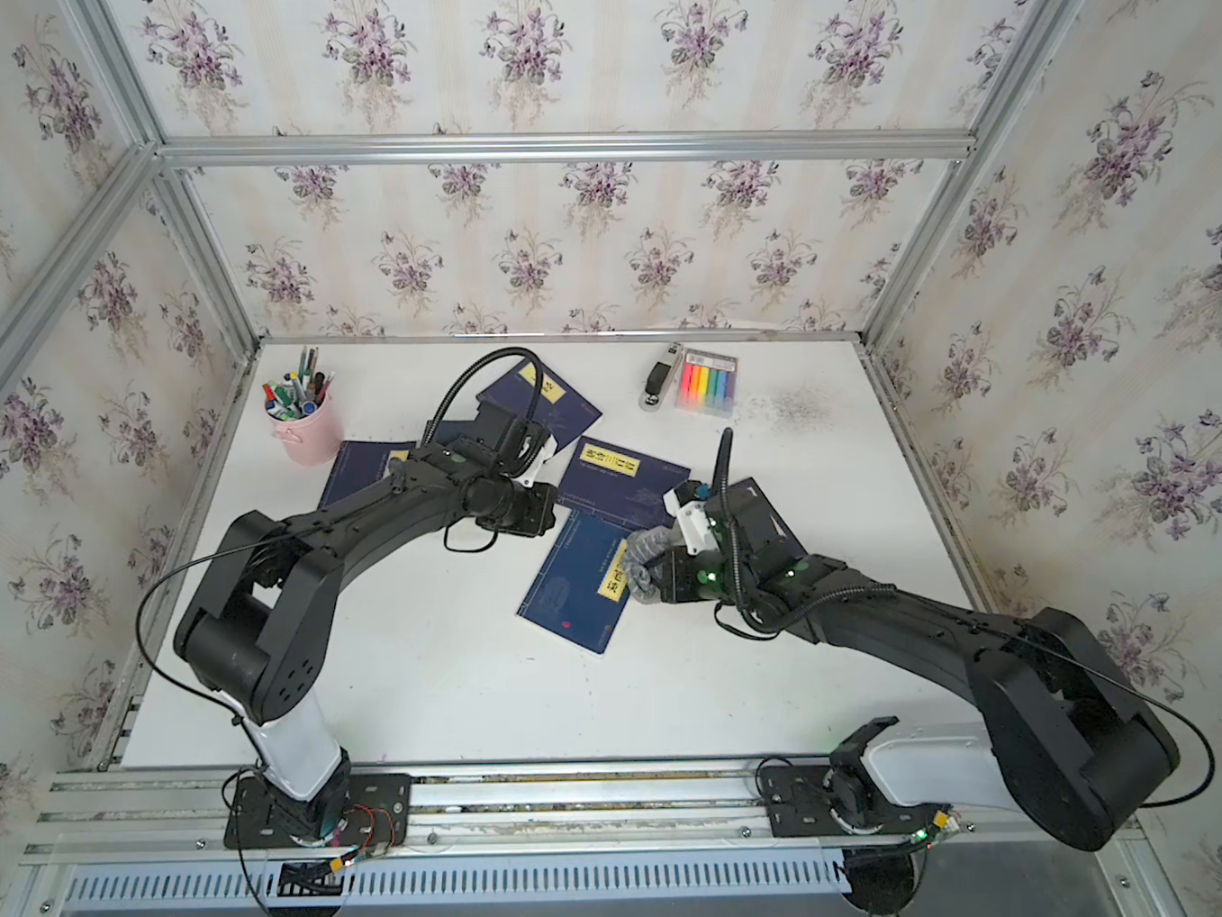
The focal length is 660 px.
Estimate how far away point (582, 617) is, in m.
0.89
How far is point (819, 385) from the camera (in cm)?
117.9
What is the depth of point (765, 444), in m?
1.09
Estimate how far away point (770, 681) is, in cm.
84.5
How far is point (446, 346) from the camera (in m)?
1.25
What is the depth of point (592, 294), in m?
1.23
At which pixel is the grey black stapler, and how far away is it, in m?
(658, 385), 1.099 m
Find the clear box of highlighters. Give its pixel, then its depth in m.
(707, 382), 1.159 m
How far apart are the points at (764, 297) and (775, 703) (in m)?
0.72
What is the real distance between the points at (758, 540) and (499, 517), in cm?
29.2
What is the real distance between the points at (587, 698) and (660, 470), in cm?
36.1
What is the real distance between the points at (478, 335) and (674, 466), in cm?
47.1
